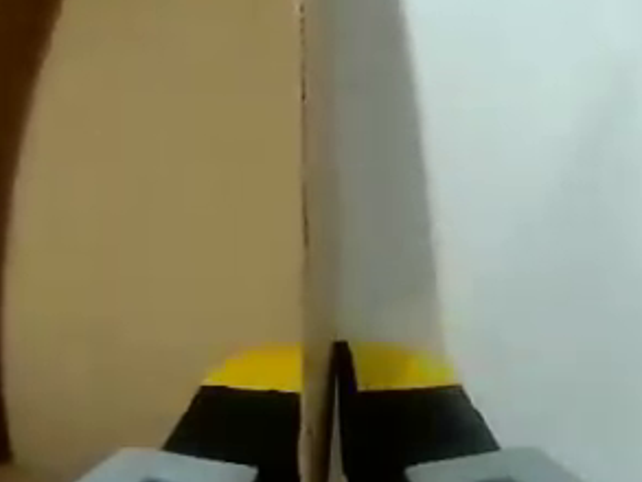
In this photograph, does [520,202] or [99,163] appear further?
[99,163]

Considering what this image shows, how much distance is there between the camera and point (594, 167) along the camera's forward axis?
138 millimetres

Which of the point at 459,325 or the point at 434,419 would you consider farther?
the point at 459,325

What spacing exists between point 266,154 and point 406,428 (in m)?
0.105

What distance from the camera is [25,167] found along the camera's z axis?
16.3 centimetres

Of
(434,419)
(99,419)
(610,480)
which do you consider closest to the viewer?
(434,419)

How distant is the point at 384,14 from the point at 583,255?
0.113 meters

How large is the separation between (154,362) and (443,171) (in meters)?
0.115

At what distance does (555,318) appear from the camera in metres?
0.133

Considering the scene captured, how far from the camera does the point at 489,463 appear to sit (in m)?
0.066

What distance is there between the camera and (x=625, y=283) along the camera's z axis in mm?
131

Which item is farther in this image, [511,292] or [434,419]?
[511,292]

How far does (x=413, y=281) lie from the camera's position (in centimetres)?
14.1

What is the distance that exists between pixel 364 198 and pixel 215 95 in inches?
2.63

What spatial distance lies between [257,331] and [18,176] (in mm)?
119

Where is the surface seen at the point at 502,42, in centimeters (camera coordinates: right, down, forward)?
(6.8, -7.0, 15.0)

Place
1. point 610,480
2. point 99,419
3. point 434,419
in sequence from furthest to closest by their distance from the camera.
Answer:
point 99,419
point 610,480
point 434,419

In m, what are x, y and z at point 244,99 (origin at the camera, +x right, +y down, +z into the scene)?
(-0.028, -0.050, 0.159)

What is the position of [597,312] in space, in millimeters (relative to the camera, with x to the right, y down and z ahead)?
(88, 27, 131)

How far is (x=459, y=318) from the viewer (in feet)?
0.449

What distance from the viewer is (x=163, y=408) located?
0.144 meters

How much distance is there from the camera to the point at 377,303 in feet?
0.462

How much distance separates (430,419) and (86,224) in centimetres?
13.8
